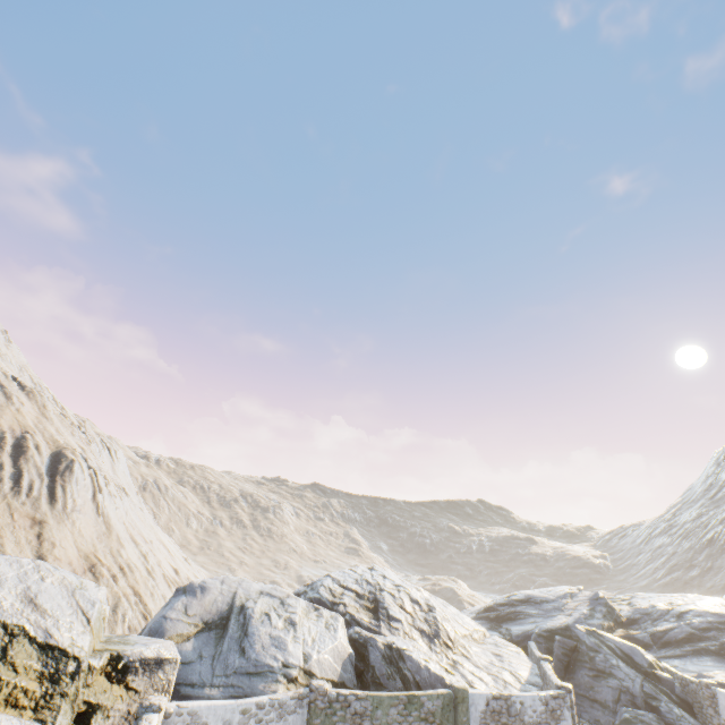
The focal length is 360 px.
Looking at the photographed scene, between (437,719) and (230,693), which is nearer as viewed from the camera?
(230,693)

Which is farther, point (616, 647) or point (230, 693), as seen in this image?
point (616, 647)

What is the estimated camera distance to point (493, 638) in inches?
1126

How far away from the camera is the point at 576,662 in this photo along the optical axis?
24859 mm

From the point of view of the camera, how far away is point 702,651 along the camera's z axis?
89.8 ft

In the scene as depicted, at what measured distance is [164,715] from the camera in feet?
37.9

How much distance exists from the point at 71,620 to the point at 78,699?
2.30 m

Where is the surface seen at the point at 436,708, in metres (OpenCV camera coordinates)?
(3.10, 14.47, 15.16)

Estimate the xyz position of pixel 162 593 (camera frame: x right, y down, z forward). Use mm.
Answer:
(-17771, 20489, 32219)

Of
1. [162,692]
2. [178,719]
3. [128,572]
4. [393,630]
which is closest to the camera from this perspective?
[178,719]

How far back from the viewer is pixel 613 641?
994 inches

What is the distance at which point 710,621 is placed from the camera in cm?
2944

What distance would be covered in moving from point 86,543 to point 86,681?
2483 centimetres

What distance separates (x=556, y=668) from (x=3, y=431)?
1953 inches

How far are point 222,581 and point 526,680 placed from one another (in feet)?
62.0

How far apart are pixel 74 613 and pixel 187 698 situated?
5222 millimetres

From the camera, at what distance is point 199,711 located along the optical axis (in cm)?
1205

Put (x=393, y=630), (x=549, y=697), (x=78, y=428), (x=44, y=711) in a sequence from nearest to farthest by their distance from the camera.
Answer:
1. (x=44, y=711)
2. (x=549, y=697)
3. (x=393, y=630)
4. (x=78, y=428)

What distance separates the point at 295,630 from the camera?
17469 millimetres

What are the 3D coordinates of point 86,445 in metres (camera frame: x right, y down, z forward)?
(-34.38, 10.38, 45.19)

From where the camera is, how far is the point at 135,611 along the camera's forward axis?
27594 millimetres

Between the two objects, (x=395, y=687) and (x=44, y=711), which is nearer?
(x=44, y=711)

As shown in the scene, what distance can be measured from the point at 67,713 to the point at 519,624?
33.5 m
